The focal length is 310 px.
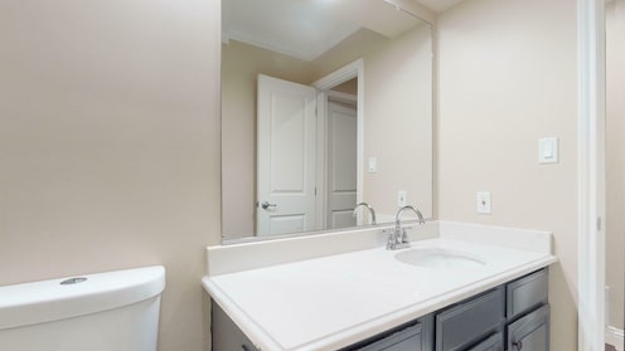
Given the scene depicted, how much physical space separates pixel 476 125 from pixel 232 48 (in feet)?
4.28

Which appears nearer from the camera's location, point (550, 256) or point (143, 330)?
point (143, 330)

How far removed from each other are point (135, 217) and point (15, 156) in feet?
1.07

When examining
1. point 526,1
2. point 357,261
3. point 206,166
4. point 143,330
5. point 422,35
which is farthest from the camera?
point 422,35

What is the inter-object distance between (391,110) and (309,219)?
0.85 metres

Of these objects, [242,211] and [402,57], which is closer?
[242,211]

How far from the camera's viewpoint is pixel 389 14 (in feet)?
5.59

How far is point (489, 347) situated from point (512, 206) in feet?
2.46

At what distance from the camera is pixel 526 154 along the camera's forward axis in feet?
4.98

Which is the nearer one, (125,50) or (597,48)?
(125,50)

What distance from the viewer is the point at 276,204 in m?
1.30

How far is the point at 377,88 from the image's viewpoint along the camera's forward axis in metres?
1.75

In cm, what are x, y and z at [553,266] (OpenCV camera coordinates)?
(109, 42, 143)

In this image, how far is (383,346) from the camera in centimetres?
76

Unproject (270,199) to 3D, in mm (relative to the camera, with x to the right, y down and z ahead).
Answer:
(-180, 103, 1286)

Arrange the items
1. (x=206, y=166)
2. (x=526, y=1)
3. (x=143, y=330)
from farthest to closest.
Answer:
(x=526, y=1)
(x=206, y=166)
(x=143, y=330)

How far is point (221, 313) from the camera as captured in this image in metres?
0.98

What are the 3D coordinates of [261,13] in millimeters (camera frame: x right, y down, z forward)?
(-214, -670, 1296)

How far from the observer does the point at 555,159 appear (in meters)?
1.42

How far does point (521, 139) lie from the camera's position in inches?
60.4

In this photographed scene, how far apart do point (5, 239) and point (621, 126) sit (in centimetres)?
311

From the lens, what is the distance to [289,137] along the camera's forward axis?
141cm

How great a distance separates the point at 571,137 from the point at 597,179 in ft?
0.65
